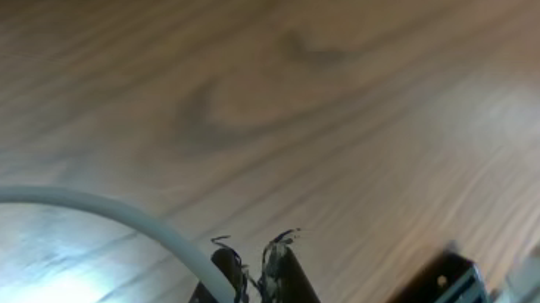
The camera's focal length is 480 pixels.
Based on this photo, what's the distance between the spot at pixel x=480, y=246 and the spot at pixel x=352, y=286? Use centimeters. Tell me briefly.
Roughly 12.0cm.
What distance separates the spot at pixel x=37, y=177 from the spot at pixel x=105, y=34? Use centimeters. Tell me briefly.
Roughly 7.3cm.
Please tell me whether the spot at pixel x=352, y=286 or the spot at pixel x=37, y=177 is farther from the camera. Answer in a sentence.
The spot at pixel x=352, y=286 lies farther out.
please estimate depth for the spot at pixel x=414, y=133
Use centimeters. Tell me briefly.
Roughly 32.1cm from the viewpoint.
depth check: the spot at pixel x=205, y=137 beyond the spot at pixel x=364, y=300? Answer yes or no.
no
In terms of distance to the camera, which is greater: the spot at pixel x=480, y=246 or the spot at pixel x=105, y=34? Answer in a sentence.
I think the spot at pixel x=480, y=246.
